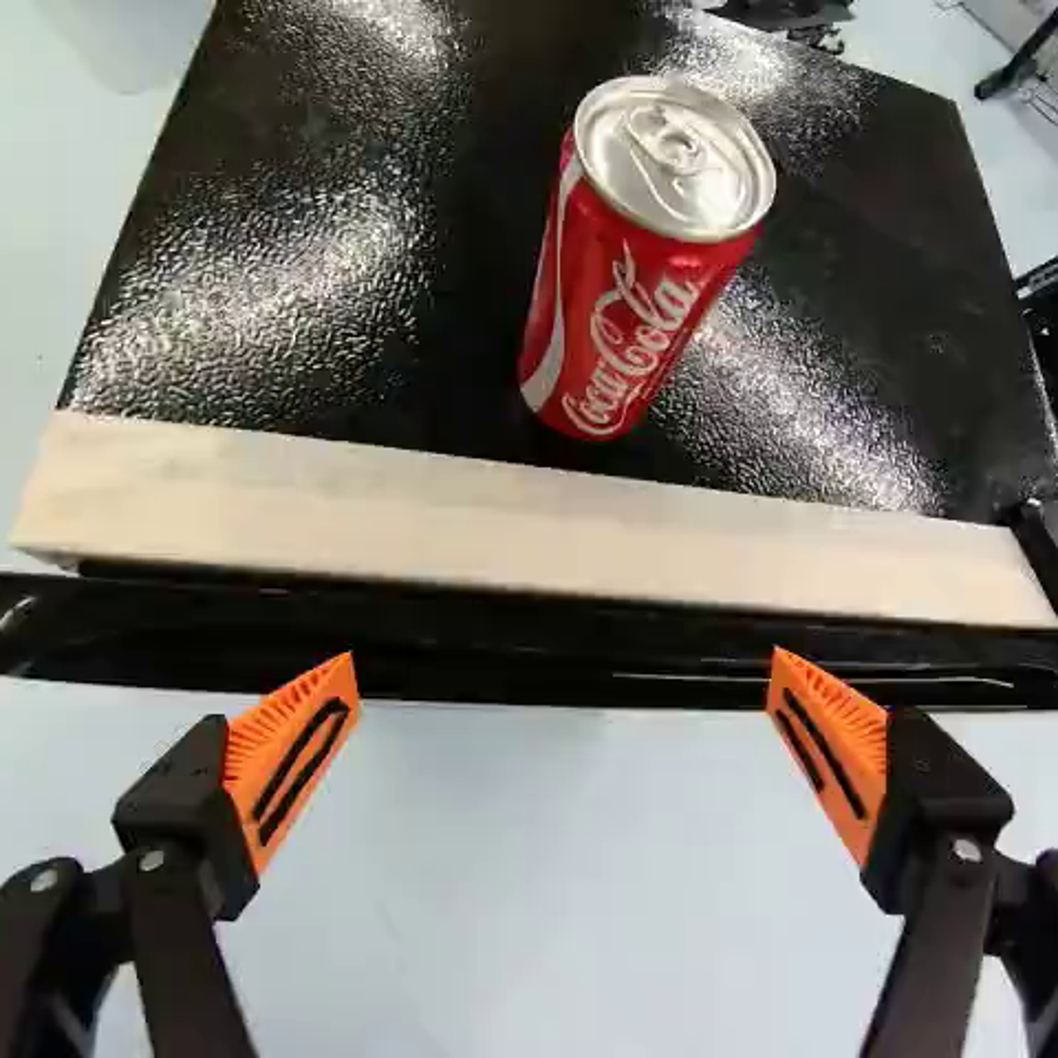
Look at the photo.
Q1. Hey, how wide's the red drink can? I need it in centimeters.
A1. about 5.3 centimeters

Q2. What's the camera depth reading for the black fridge door? I need it in centimeters.
A2. about 18.8 centimeters

Q3. How far is the red drink can from where the picture was taken? I need it in centimeters.
A3. about 14.2 centimeters

Q4. Distance from the red drink can to the black fridge door? I need it in centimeters.
A4. about 12.5 centimeters

